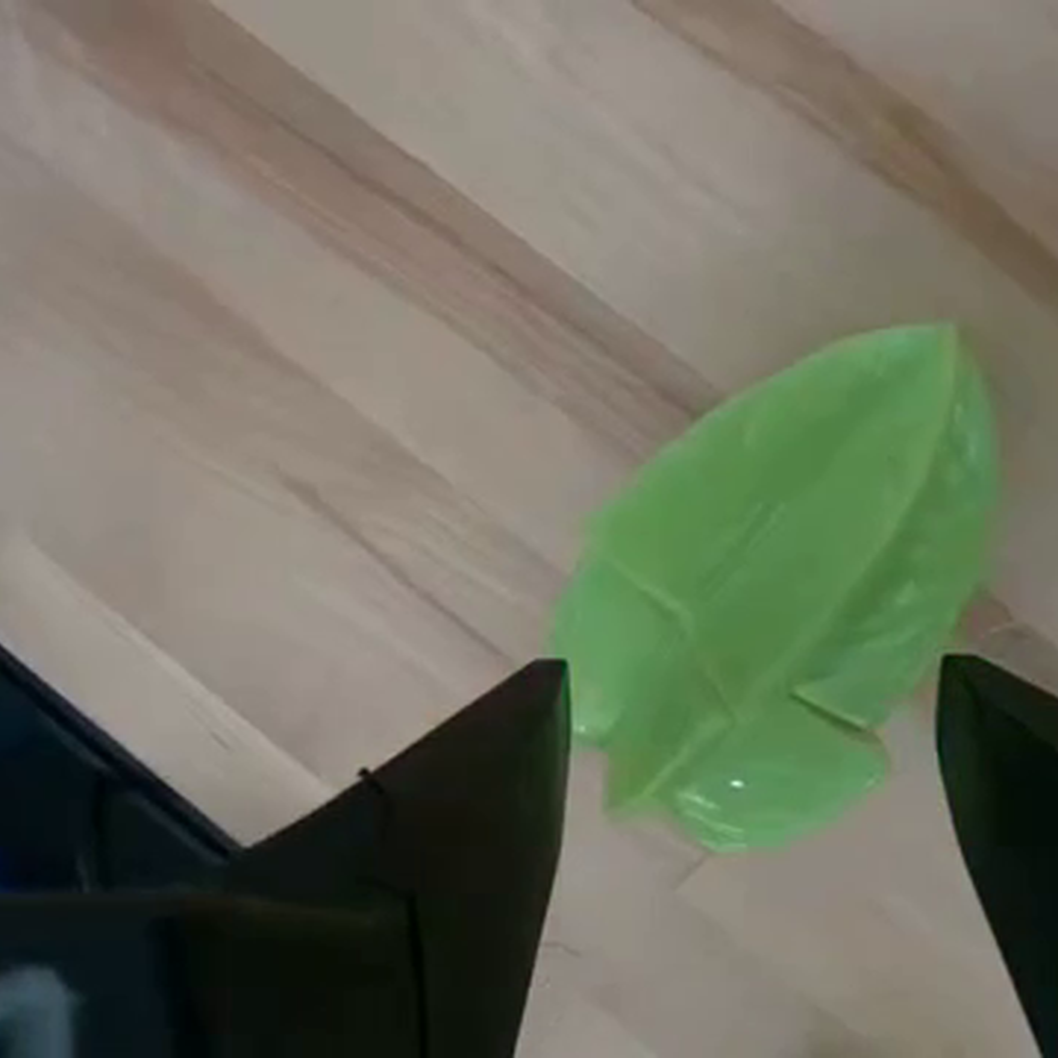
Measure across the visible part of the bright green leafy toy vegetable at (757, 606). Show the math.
Actual span ≈ 6.7 cm
Edge pixels: (658, 806), (896, 331)
Span in pixels = sqrt((896 - 658)^2 + (806 - 331)^2) = 531 px
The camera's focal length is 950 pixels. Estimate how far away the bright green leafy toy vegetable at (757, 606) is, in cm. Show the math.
Depth = focal length * actual span / span in pixels = 950 * 6.7 / 531 = 12.0 cm
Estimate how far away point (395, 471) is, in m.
0.18
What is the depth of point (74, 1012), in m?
0.04
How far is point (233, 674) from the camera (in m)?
0.22
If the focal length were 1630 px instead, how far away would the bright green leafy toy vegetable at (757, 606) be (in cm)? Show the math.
Depth = focal length * actual span / span in pixels = 1630 * 6.7 / 531 = 20.6 cm
